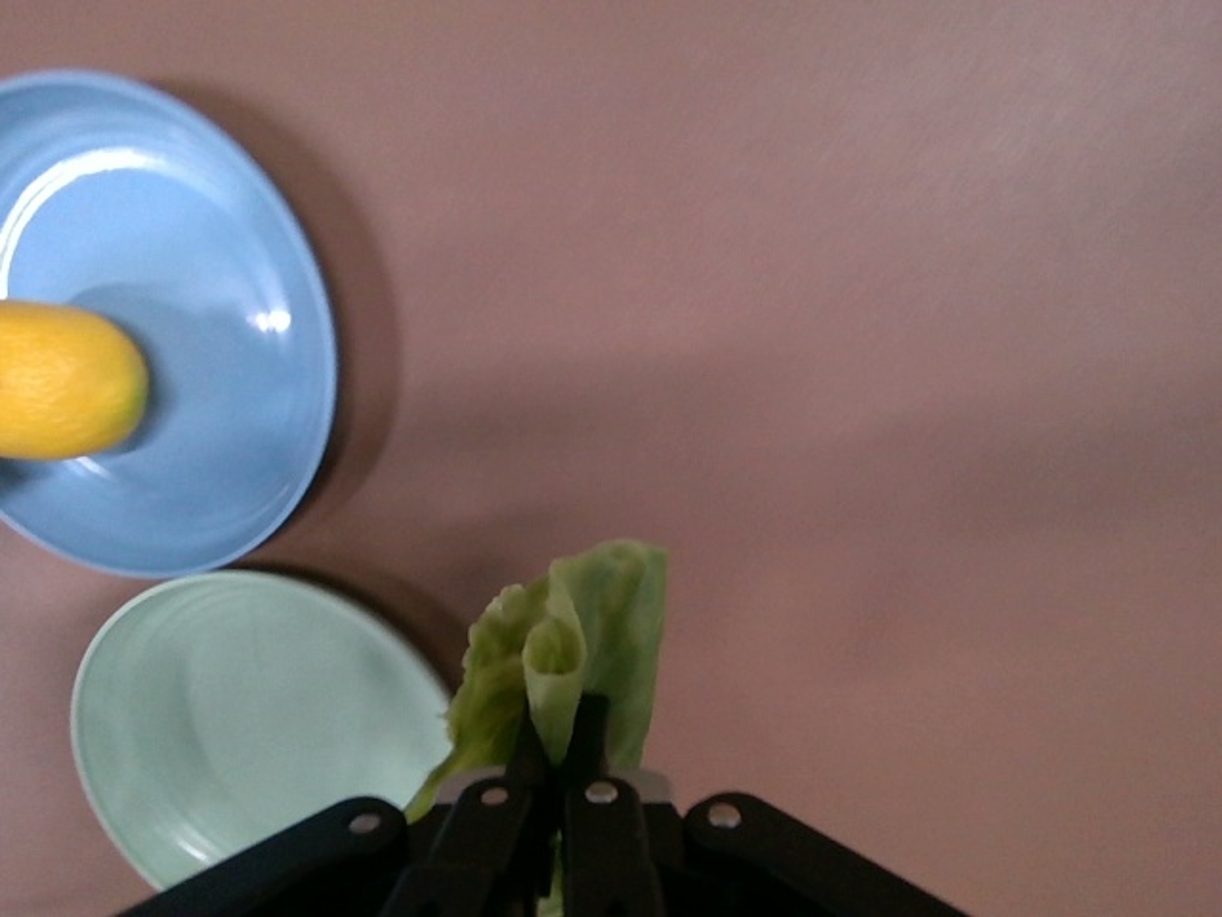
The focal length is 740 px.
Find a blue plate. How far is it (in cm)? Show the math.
Position in the image: (142, 220)
Edges: (168, 96), (168, 575)
Size in pixels = 575 - 96 = 479 px
Physical size ~ 19.3 cm
Distance = focal length * physical size / size in pixels = 740 * 19.3 / 479 = 29.8 cm
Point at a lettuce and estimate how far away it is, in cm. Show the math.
Position in the image: (575, 631)
Edges: (464, 658), (647, 723)
Size in pixels = sqrt((647 - 464)**2 + (723 - 658)**2) = 194 px
Physical size ~ 4.0 cm
Distance = focal length * physical size / size in pixels = 740 * 4.0 / 194 = 15.3 cm
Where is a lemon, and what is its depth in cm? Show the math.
Position in the image: (73, 373)
Edges: (74, 308), (74, 455)
Size in pixels = 455 - 308 = 147 px
Physical size ~ 6.0 cm
Distance = focal length * physical size / size in pixels = 740 * 6.0 / 147 = 30.2 cm
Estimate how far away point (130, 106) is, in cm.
27.5
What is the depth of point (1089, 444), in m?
0.266
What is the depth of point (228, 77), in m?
0.285
